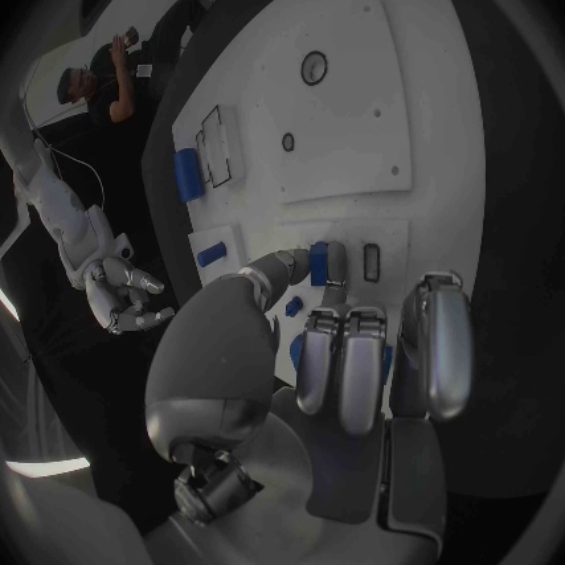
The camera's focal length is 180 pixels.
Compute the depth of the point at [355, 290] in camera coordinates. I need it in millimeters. 139
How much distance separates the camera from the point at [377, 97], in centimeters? 7.8
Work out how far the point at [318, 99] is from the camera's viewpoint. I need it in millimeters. 101
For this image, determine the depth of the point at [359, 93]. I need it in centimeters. 8.4
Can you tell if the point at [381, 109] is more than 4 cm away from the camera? yep
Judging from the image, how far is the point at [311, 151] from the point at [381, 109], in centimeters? 5.6
